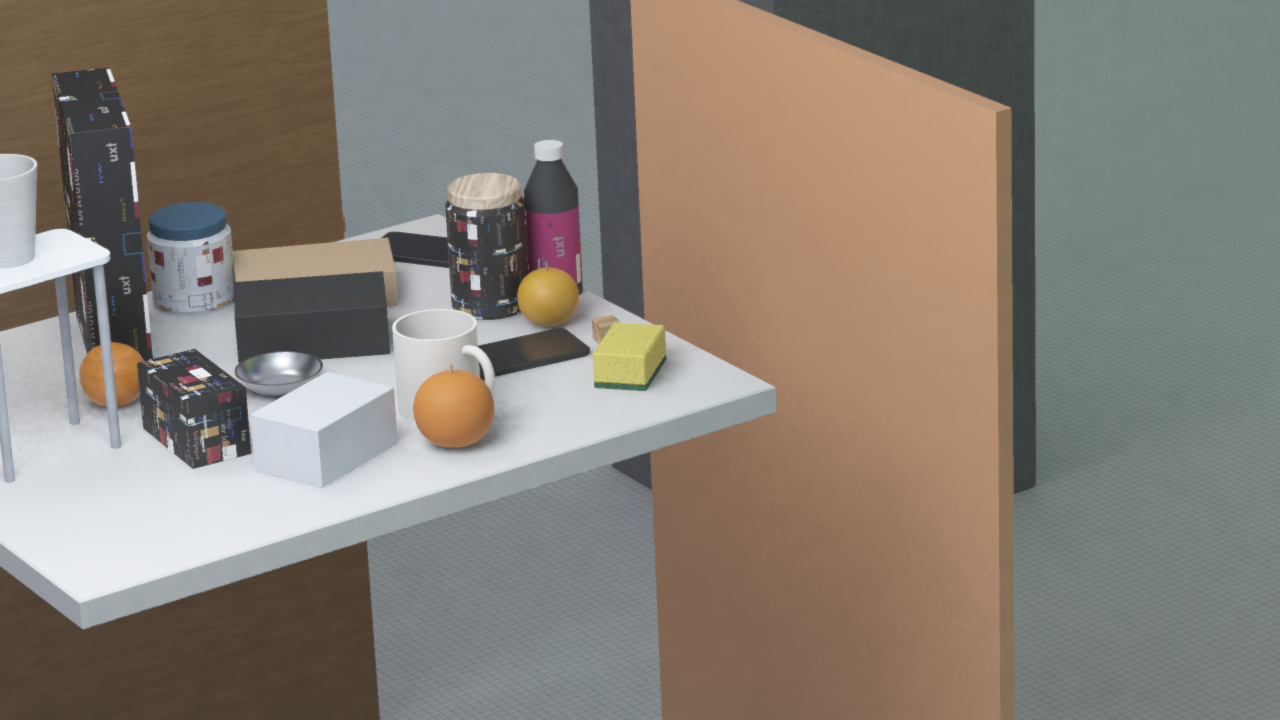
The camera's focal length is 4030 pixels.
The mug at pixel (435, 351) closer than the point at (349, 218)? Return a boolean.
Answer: true
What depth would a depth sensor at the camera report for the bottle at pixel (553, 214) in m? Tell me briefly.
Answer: Roughly 4.26 m.
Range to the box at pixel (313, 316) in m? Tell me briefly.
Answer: 4.16 m from the camera.
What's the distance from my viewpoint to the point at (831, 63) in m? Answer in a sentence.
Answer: The camera is 4.33 m from the point at (831, 63).
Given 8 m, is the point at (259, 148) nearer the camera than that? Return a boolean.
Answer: true
